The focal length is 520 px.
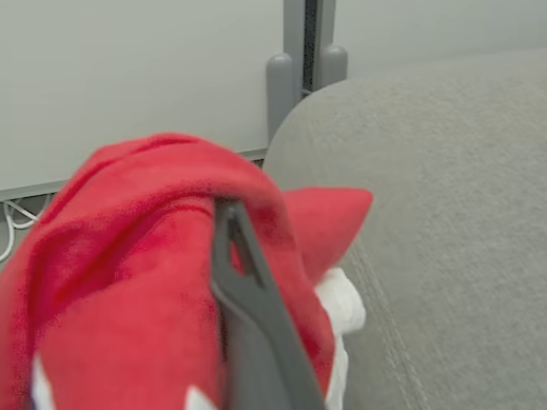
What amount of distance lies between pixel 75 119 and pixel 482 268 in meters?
0.61

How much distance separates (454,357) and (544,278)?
0.06 m

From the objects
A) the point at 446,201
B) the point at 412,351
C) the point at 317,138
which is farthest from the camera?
the point at 317,138

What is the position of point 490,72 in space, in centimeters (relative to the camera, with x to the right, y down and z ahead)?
(17.8, -11.0, 44.3)

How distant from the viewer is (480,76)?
43.7 centimetres

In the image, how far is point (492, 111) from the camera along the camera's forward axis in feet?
1.27

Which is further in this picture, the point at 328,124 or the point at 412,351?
the point at 328,124

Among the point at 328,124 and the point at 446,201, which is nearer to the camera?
the point at 446,201

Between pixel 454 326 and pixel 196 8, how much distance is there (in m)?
0.54

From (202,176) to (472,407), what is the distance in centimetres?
19.9

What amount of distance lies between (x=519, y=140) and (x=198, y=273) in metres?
0.33

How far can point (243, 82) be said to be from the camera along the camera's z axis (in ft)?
2.47

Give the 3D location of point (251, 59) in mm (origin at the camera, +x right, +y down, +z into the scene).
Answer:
(-33, -209, 730)

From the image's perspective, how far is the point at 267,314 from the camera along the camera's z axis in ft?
0.22

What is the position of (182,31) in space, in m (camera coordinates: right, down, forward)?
(-0.123, -0.235, 0.677)

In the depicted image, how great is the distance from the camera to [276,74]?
0.75 m

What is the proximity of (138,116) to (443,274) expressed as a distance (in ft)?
1.86

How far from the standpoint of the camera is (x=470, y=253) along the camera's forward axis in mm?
290

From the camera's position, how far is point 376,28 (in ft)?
2.46

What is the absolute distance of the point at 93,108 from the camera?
715 millimetres

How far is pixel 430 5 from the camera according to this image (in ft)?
2.44

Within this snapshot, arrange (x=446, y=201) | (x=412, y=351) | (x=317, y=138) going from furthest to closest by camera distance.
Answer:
(x=317, y=138) → (x=446, y=201) → (x=412, y=351)
